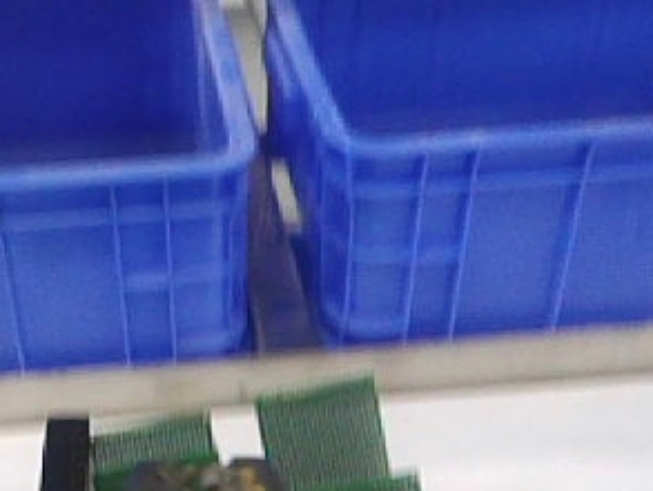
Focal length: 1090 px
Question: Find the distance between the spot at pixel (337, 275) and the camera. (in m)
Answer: About 0.674 meters from the camera.

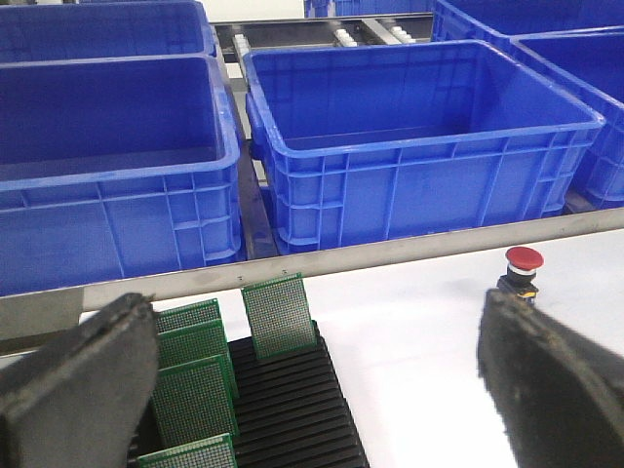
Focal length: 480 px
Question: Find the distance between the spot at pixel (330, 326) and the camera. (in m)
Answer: About 0.543 meters from the camera.

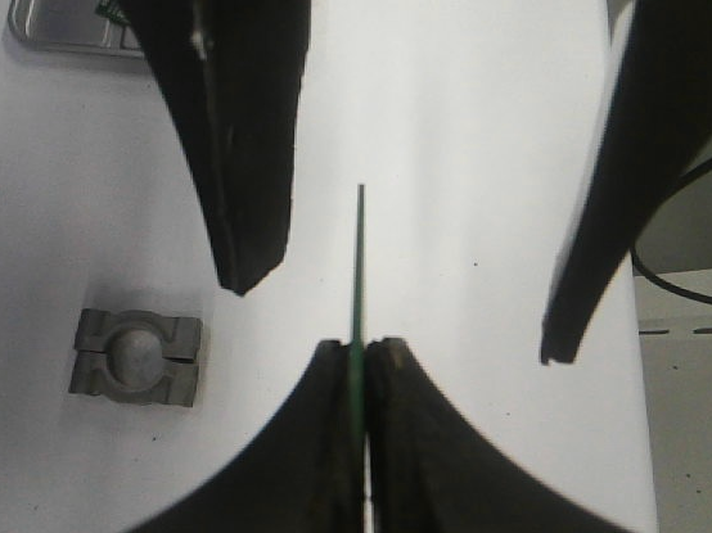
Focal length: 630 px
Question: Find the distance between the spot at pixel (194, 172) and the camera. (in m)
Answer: About 0.116 meters from the camera.

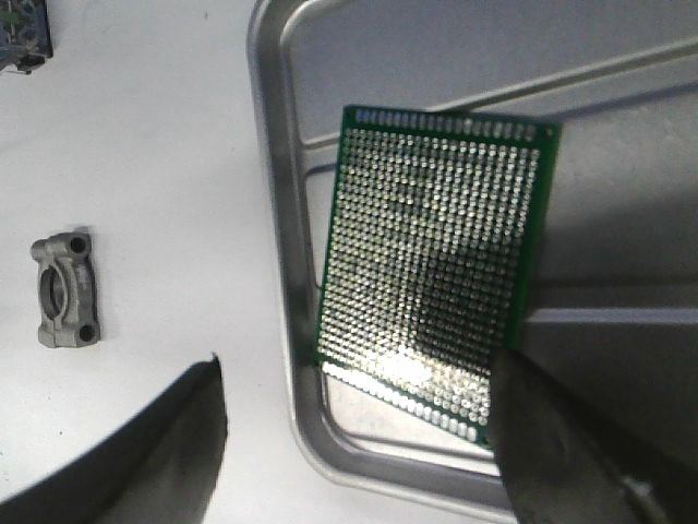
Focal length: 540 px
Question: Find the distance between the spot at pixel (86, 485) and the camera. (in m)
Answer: About 0.071 meters from the camera.

